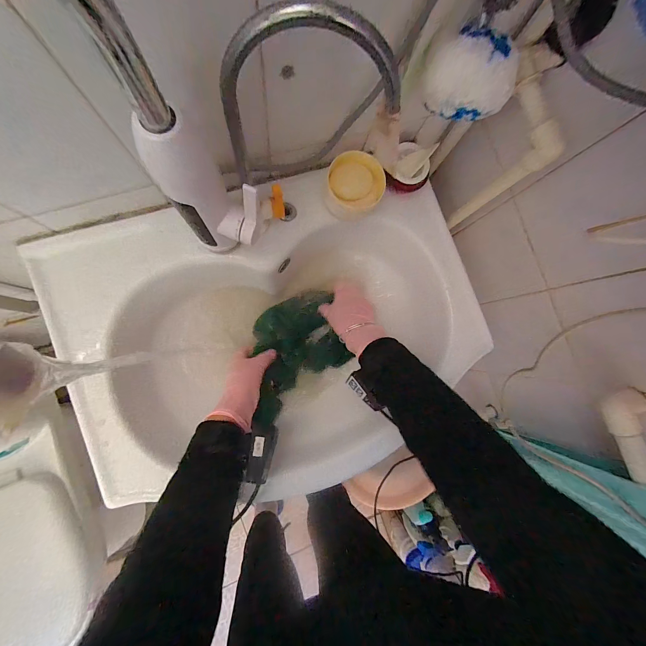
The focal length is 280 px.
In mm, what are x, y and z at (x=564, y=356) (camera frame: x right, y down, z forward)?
(383, 53, 450)

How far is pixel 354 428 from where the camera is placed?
49.2 cm

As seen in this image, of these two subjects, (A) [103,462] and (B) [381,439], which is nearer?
(A) [103,462]

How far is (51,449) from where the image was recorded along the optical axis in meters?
0.67

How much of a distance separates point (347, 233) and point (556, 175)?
12.03 inches

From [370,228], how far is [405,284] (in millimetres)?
122

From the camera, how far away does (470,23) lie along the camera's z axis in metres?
0.26

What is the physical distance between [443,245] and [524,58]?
9.12 inches

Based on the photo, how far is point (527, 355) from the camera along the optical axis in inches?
19.95

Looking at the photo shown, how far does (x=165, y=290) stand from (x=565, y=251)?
59.3 centimetres

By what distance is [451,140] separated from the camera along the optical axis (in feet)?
1.55

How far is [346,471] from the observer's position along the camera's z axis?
46.6 cm

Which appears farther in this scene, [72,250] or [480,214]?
[480,214]

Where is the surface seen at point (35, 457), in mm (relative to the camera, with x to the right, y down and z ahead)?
(-659, 308, 651)

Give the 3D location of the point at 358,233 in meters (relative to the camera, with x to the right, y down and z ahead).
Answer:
(0.067, -0.168, 0.530)

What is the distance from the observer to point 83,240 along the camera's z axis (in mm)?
388

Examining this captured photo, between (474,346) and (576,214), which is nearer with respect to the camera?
(576,214)

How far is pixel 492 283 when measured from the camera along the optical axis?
530 millimetres

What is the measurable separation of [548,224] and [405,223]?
0.20 meters

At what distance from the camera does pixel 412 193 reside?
0.48 meters

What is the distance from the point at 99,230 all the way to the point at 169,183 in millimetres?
213

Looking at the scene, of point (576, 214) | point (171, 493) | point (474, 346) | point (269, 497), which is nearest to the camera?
point (171, 493)

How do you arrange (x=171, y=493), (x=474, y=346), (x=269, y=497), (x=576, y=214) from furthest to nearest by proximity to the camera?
1. (x=474, y=346)
2. (x=269, y=497)
3. (x=576, y=214)
4. (x=171, y=493)
